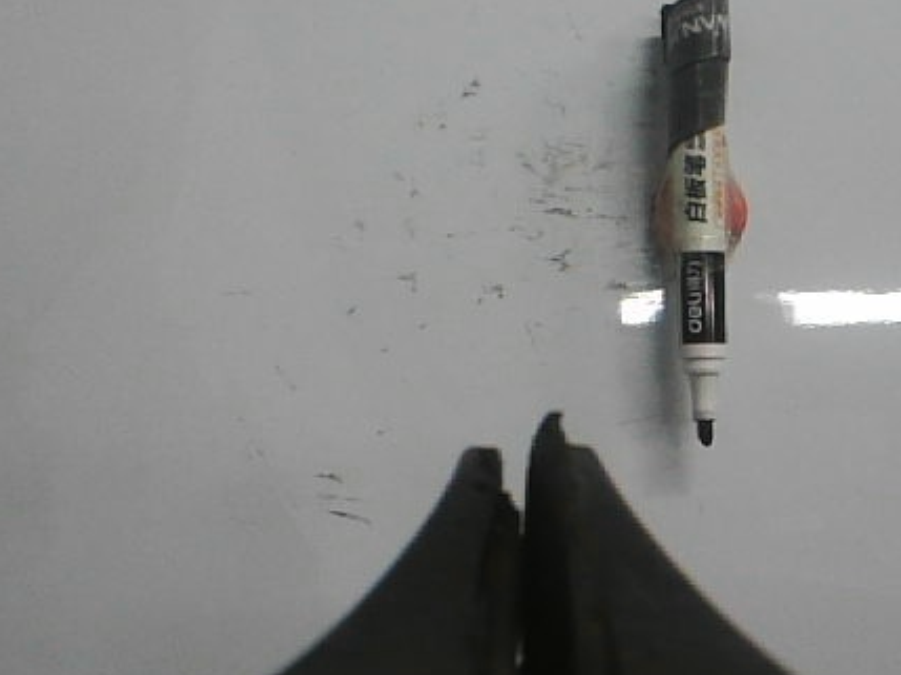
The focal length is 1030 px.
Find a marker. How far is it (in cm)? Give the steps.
Pixel: (698, 226)
Edge pixels: (654, 220), (746, 220)
Size in the image = 746 - 654 = 92 px
Real size ~ 2.9 cm
Distance = focal length * real size / size in the image = 1030 * 2.9 / 92 = 32.5 cm
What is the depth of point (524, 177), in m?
0.34
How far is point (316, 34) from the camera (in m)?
0.34
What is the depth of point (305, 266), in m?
0.34
